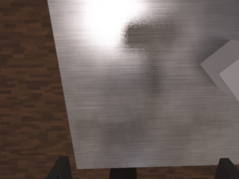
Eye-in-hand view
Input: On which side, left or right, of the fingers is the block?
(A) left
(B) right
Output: B
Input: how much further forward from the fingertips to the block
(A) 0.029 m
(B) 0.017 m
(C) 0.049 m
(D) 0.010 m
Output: C
